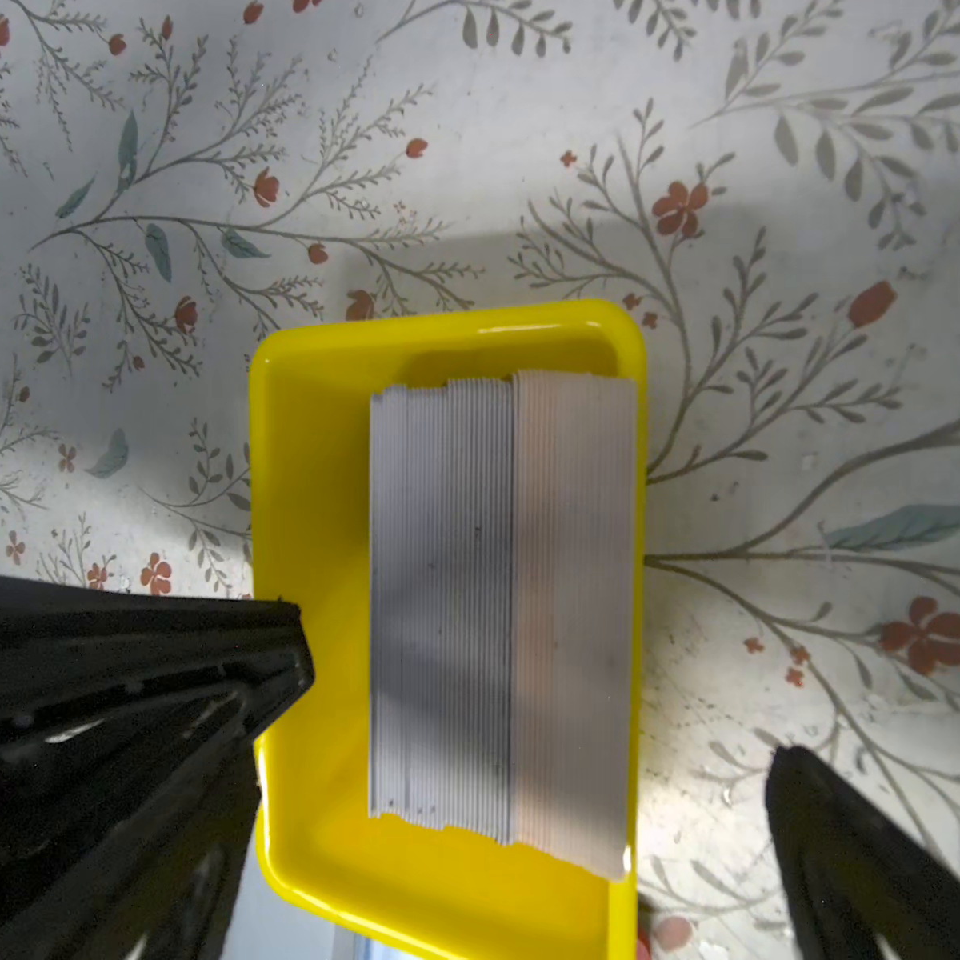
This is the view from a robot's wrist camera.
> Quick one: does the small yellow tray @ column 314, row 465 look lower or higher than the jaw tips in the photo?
higher
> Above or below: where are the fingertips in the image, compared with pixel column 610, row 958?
above
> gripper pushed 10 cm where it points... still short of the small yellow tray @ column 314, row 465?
no
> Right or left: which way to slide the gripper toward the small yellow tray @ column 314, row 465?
left
